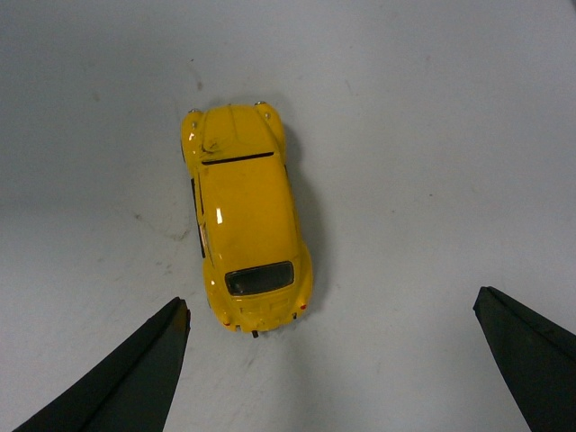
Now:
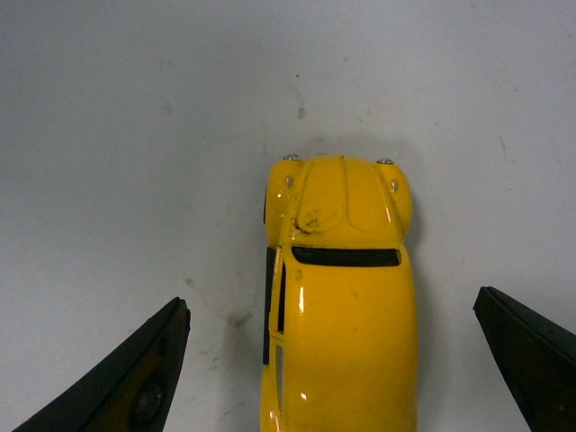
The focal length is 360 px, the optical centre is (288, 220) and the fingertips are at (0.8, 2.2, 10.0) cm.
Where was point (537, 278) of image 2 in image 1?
[386, 169]
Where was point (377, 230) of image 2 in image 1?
[258, 143]
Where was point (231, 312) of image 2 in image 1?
[174, 232]
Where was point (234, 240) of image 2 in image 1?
[166, 182]
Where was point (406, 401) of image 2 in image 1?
[292, 236]
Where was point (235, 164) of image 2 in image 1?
[156, 129]
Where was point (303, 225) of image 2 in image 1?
[208, 148]
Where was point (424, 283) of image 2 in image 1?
[309, 186]
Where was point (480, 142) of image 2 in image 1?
[332, 86]
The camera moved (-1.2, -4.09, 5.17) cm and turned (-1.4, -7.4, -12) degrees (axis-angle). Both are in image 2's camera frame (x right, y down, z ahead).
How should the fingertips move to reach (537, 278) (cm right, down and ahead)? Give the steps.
Same point in image 1: (386, 169)
Lens distortion: small
Corrected for the turn = (386, 169) rotated by (1.4, 7.4, 12) degrees = (448, 185)
Disparity in y = 185 - 278 = -93 px
Pixels from centre = 185 - 220 = -35 px
Depth = (focal length * move down - pixels from centre * move ahead) / disparity = (360 * (-4.09) - (-35) * 5.17) / (-93) = (-1472.4 - (-180.95)) / (-93) = -1291.45 / (-93) = 13.9 cm
Right of the camera: about 9.8 cm
Down from the camera: about 2.3 cm
Offset = (right, down, depth) - fingertips = (9.8, 2.3, 13.9) - (0.8, 2.2, 10.0) = (9.0, 0.1, 3.9) cm
Would the fingertips close on that exact spot? no
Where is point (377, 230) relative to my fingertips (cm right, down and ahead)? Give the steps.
Same point in image 1: (258, 143)
Lens distortion: small
Corrected for the turn = (258, 143) rotated by (1.4, 7.4, 12) degrees = (322, 134)
Disparity in y = 134 - 230 = -96 px
Pixels from centre = 134 - 220 = -86 px
Depth = (focal length * move down - pixels from centre * move ahead) / disparity = (360 * (-4.09) - (-86) * 5.17) / (-96) = (-1472.4 - (-444.62)) / (-96) = -1027.78 / (-96) = 10.7 cm
Right of the camera = (x - centre x) * depth / focal length = (377 - 288) * 10.7 / 360 = 2.6 cm
Down from the camera = (y - centre y) * depth / focal length = (230 - 220) * 10.7 / 360 = 0.3 cm
Offset = (right, down, depth) - fingertips = (2.6, 0.3, 10.7) - (0.8, 2.2, 10.0) = (1.8, -1.9, 0.7) cm
Would the fingertips close on that exact spot? maybe
